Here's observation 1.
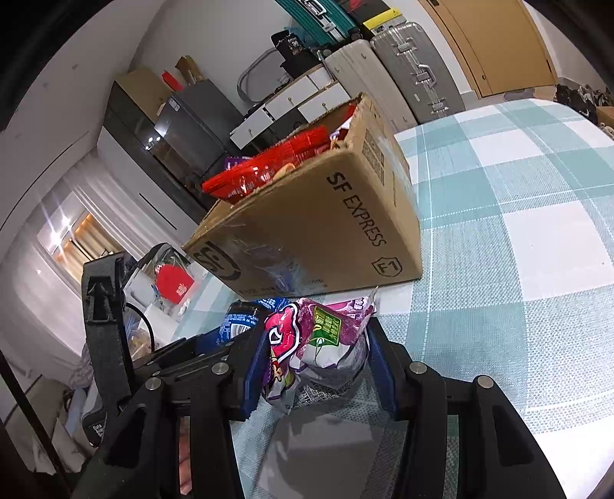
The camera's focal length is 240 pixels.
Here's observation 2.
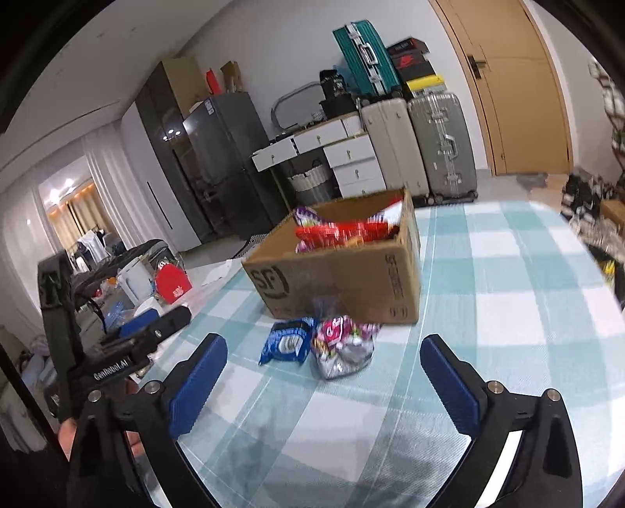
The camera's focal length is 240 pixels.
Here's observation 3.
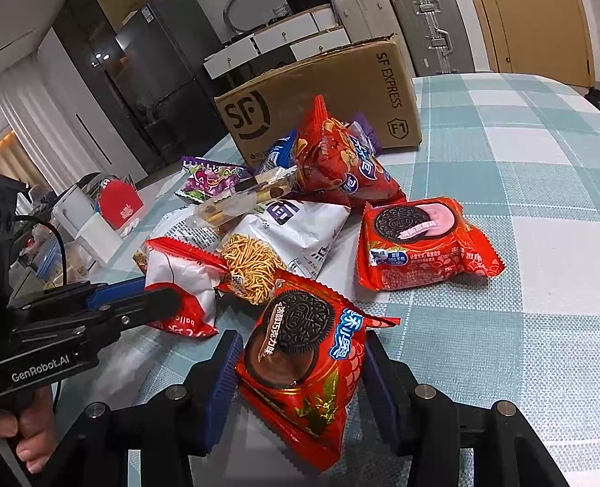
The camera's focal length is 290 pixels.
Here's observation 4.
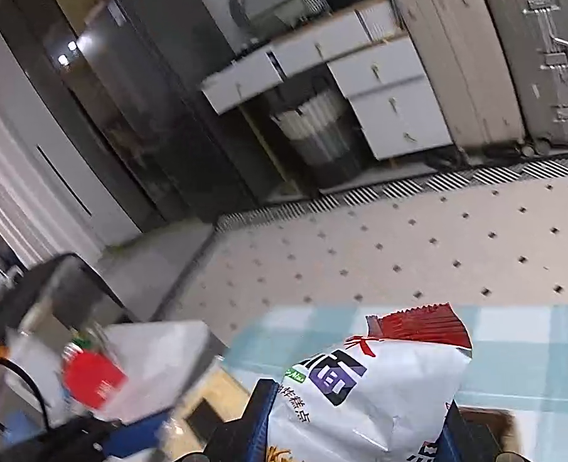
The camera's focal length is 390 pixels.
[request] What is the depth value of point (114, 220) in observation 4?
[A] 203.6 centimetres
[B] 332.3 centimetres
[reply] [B]
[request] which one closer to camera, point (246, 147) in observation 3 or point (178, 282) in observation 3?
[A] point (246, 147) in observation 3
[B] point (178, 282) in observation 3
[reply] [B]
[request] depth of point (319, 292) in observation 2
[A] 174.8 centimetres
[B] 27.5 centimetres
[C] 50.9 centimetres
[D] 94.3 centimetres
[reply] [B]
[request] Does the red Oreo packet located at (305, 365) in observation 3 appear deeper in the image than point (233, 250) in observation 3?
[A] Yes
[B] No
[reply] [B]
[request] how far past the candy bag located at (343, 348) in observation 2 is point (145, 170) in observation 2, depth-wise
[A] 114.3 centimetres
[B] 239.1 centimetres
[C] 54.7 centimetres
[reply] [B]
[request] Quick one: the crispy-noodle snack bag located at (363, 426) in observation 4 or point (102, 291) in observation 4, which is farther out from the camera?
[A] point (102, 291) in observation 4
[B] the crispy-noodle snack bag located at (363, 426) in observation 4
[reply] [A]
